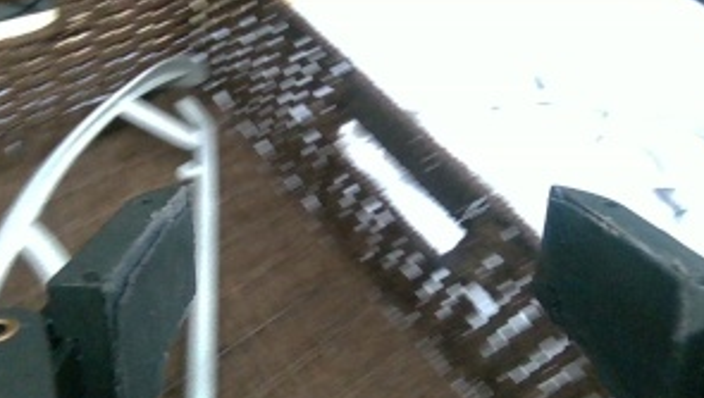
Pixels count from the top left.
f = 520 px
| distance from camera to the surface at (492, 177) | 15.3 in |
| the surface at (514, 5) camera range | 21.7 in |
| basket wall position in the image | (390, 196) |
